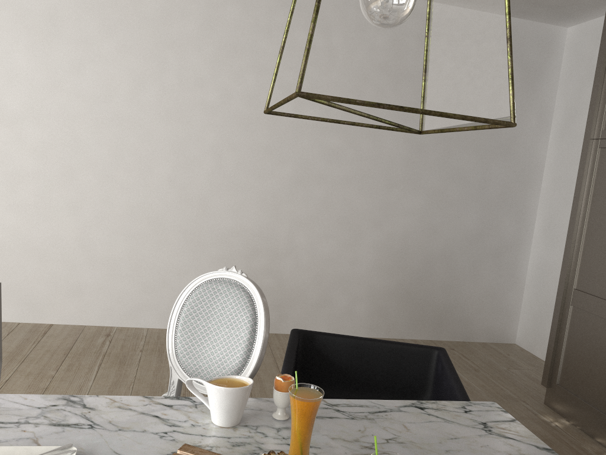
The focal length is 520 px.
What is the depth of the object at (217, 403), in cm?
120.8
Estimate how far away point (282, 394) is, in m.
1.22
